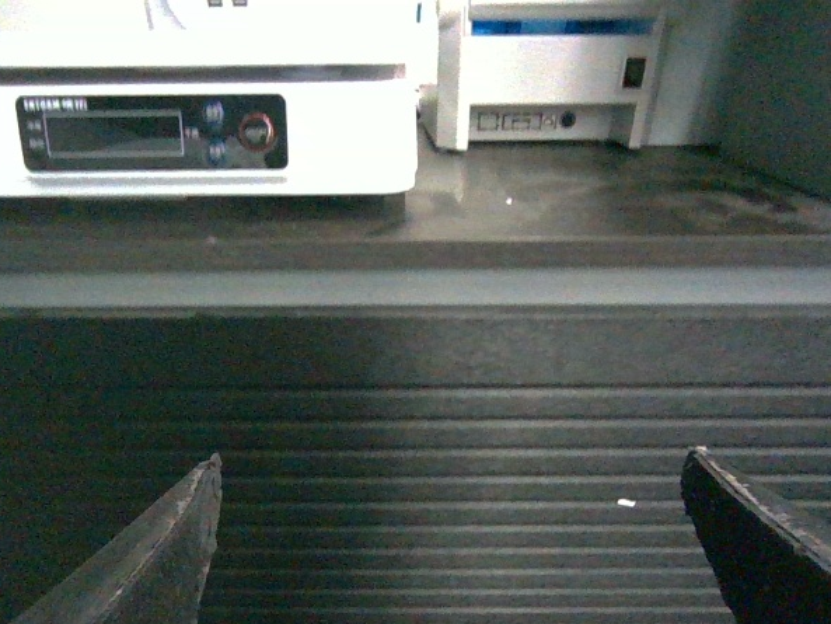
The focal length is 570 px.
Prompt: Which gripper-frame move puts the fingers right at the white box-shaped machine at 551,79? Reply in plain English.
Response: Approximately 10.6 cm to the right, 3.2 cm up and 40.1 cm forward.

